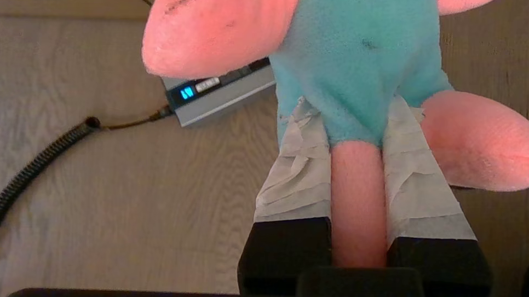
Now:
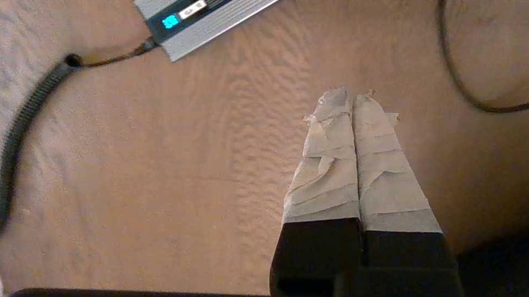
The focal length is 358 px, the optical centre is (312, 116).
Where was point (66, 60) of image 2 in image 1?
[86, 121]
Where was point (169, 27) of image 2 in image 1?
[185, 97]
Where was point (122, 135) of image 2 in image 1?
[115, 199]
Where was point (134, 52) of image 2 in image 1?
[148, 119]
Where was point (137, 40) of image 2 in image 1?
[153, 109]
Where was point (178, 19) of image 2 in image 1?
[194, 92]
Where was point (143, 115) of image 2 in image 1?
[140, 180]
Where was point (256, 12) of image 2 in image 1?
[260, 89]
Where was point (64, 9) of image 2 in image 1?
[96, 83]
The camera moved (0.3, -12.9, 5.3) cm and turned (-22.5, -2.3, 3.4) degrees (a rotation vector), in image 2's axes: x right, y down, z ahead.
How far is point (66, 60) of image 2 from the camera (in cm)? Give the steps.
In image 1: (86, 121)
Lens distortion: small
Without the rotation = (86, 121) rotated by (22.5, 2.3, -3.4) degrees = (88, -10)
Shift in y = -10 − 60 = -70 px
Pixels from centre = -10 − 116 = -126 px
Depth = (focal length × move down − pixels from centre × move ahead) ÷ shift = (358 × (-12.9) − (-126) × 5.3) ÷ (-70) = (-4618.2 − (-667.8)) ÷ (-70) = -3950.4 ÷ (-70) = 56.4 cm
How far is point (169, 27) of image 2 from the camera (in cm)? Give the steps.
In image 1: (185, 97)
Lens distortion: small
Without the rotation = (185, 97) rotated by (22.5, 2.3, -3.4) degrees = (184, -45)
Shift in y = -45 − 27 = -72 px
Pixels from centre = -45 − 116 = -161 px
Depth = (focal length × move down − pixels from centre × move ahead) ÷ shift = (358 × (-12.9) − (-161) × 5.3) ÷ (-72) = (-4618.2 − (-853.3)) ÷ (-72) = -3764.9 ÷ (-72) = 52.3 cm
